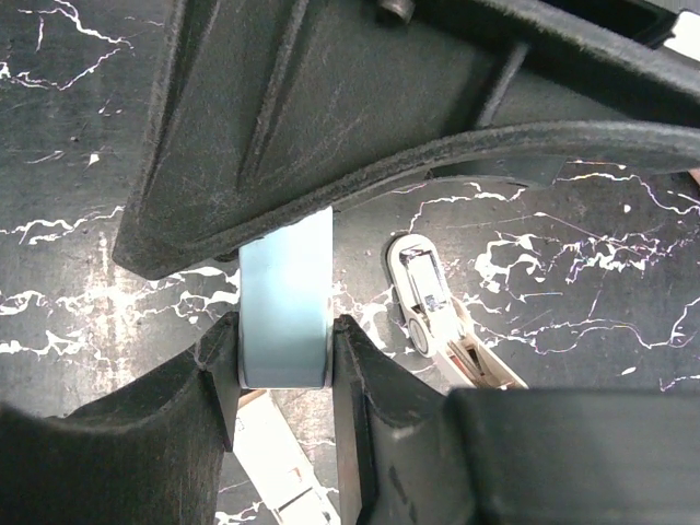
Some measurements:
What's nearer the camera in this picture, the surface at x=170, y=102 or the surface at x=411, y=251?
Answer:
the surface at x=170, y=102
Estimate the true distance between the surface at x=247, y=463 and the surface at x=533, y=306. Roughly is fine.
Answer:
around 19 centimeters
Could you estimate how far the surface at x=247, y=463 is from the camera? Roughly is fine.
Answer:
around 24 centimeters
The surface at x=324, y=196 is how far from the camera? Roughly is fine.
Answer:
around 9 centimeters
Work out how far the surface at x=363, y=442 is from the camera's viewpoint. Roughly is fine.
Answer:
around 6 centimeters
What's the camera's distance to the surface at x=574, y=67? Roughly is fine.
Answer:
around 8 centimeters
